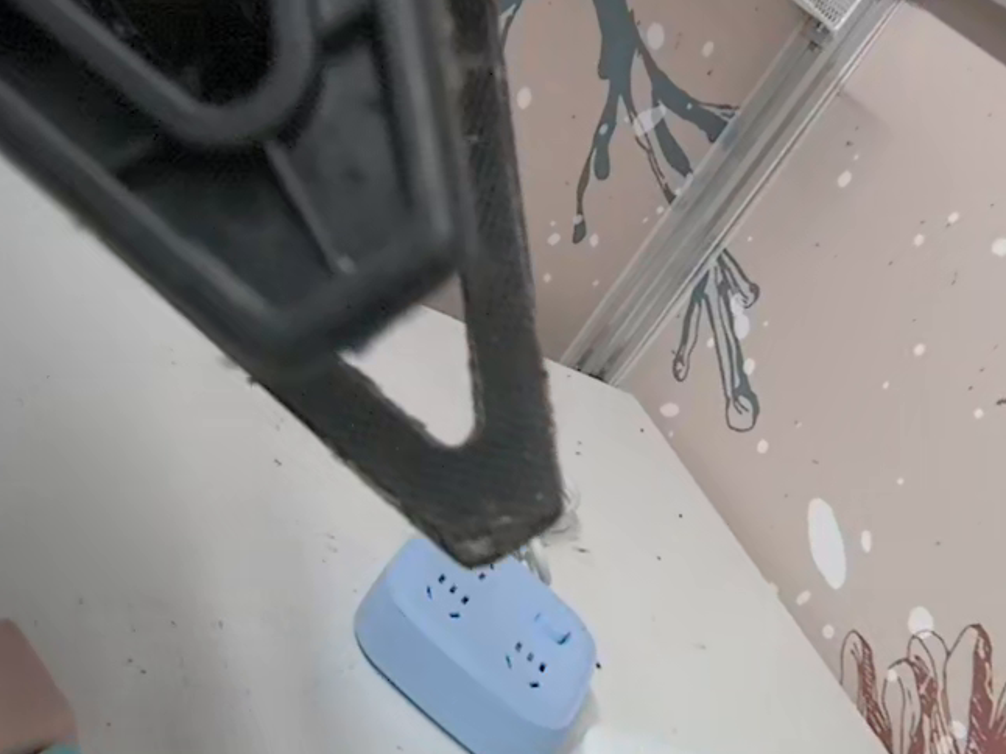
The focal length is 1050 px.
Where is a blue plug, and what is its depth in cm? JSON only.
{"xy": [474, 637], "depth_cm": 42.6}
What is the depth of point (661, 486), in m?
0.786
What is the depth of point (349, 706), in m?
0.396
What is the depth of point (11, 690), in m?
0.280
